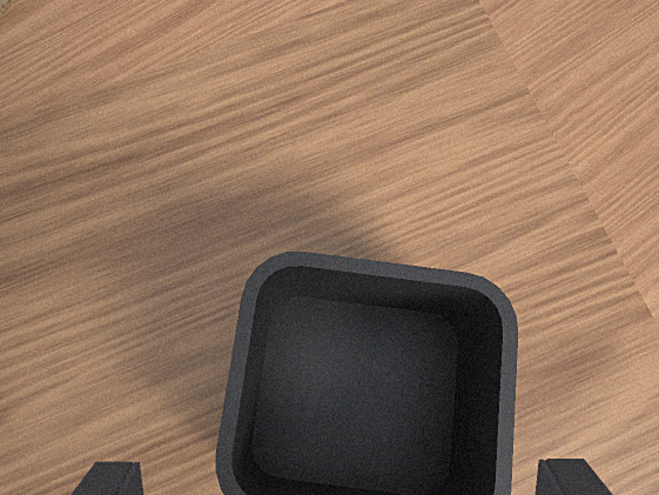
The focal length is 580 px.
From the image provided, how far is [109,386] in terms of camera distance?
0.856 feet

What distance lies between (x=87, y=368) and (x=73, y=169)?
0.099 metres

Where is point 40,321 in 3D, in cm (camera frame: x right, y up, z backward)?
(-13.5, -3.5, -26.7)

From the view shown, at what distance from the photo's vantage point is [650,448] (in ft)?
0.856

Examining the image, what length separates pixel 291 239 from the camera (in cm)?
28.1

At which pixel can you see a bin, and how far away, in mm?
[370,400], 260 mm

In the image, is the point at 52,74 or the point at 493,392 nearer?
the point at 493,392

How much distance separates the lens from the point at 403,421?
0.846 feet

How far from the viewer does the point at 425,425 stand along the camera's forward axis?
10.15 inches

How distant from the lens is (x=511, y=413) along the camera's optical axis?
0.646 ft

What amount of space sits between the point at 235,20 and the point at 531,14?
161 mm

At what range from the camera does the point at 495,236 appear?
28.4 centimetres

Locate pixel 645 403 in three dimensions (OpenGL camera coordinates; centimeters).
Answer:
(14.5, -7.2, -26.6)

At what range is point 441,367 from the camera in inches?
10.41

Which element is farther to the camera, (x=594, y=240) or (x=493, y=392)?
(x=594, y=240)

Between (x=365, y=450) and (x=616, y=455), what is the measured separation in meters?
0.113
